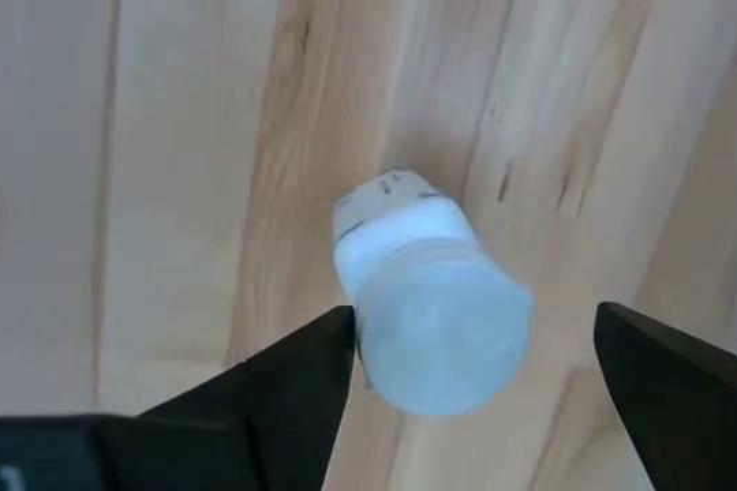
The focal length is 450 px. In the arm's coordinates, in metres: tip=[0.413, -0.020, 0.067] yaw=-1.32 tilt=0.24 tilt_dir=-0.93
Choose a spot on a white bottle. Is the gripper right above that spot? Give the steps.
White bottle: at (442, 306)
Going straight down, the gripper lands at: (475, 323)
Offset right in the image ~ -0.012 m
Offset up in the image ~ 0.010 m
Image right, in the arm's axes = (cos(yaw), sin(yaw)) = (cos(-1.32), sin(-1.32)) = (0.248, -0.969)
Image up, in the arm's axes = (-sin(yaw), cos(yaw)) = (0.969, 0.248)
Move = offset right * image right + offset up * image up = -0.012 * (0.248, -0.969) + 0.010 * (0.969, 0.248) = (0.007, 0.014) m
Goal = tip + move = (0.413, -0.020) + (0.007, 0.014) = (0.420, -0.006) m
Length of the move = sqrt(0.007**2 + 0.014**2) = 0.016 m
Lined up (within 0.02 m)? 0.016 < 0.02, so yes
